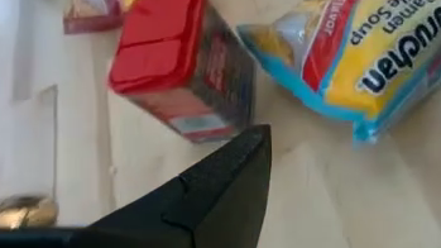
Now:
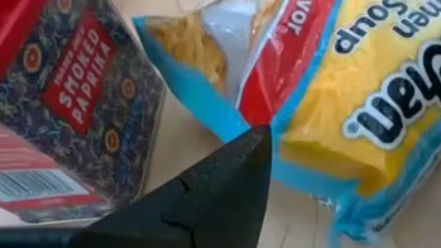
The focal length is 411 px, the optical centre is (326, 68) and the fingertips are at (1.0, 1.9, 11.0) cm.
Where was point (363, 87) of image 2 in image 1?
[364, 64]
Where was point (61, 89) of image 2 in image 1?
[210, 73]
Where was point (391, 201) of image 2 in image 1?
[379, 122]
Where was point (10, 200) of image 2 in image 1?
[187, 132]
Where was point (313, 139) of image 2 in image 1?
[340, 93]
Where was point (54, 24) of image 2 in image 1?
[203, 41]
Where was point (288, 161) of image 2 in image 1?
[329, 104]
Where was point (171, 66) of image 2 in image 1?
[262, 56]
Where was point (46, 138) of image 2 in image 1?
[209, 99]
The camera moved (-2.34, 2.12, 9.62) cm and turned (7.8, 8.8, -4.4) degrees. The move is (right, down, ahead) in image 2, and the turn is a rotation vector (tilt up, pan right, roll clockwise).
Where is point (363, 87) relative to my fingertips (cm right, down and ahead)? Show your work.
Same point in image 1: (364, 64)
Lens distortion: small
Without the rotation = (364, 64) rotated by (-7.8, -8.8, 4.4) degrees = (299, 121)
Shift in x = 299 - 363 = -64 px
Pixels from centre = 299 - 326 = -27 px
Depth = (focal length * move right - pixels from centre * move ahead) / shift = (411 * (-2.34) - (-27) * 9.62) / (-64) = (-961.74 - (-259.74)) / (-64) = -702 / (-64) = 11.0 cm
Right of the camera = (x - centre x) * depth / focal length = (363 - 326) * 11.0 / 411 = 1.0 cm
Down from the camera = (y - centre y) * depth / focal length = (87 - 68) * 11.0 / 411 = 0.5 cm
From the fingertips = (right, down, depth) - fingertips = (1.0, 0.5, 11.0) - (1.0, 1.9, 11.0) = (0.0, -1.4, 0.0) cm
Between the fingers? maybe
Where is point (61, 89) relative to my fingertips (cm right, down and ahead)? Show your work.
Same point in image 1: (210, 73)
Lens distortion: small
Without the rotation = (210, 73) rotated by (-7.8, -8.8, 4.4) degrees = (134, 119)
Shift in x = 134 - 61 = 73 px
Pixels from centre = 134 - 326 = -192 px
Depth = (focal length * move right - pixels from centre * move ahead) / shift = (411 * (-2.34) - (-192) * 9.62) / 73 = (-961.74 - (-1847.04)) / 73 = 885.3 / 73 = 12.1 cm
Right of the camera = (x - centre x) * depth / focal length = (61 - 326) * 12.1 / 411 = -7.8 cm
Down from the camera = (y - centre y) * depth / focal length = (89 - 68) * 12.1 / 411 = 0.6 cm
From the fingertips = (right, down, depth) - fingertips = (-7.8, 0.6, 12.1) - (1.0, 1.9, 11.0) = (-8.8, -1.3, 1.1) cm
Between the fingers? no
